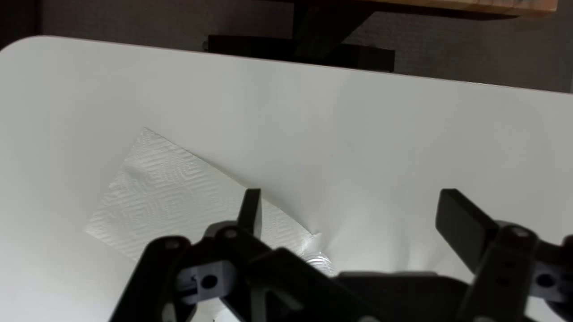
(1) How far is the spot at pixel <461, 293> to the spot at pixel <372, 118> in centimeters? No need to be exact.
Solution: Going straight from the spot at pixel <461, 293> to the spot at pixel <372, 118> covers 39 centimetres.
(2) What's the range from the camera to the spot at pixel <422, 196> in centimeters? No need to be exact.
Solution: The depth of the spot at pixel <422, 196> is 47 centimetres.
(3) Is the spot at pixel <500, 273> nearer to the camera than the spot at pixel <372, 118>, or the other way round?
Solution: Weighing the spot at pixel <372, 118> against the spot at pixel <500, 273> for camera distance, the nearer is the spot at pixel <500, 273>.
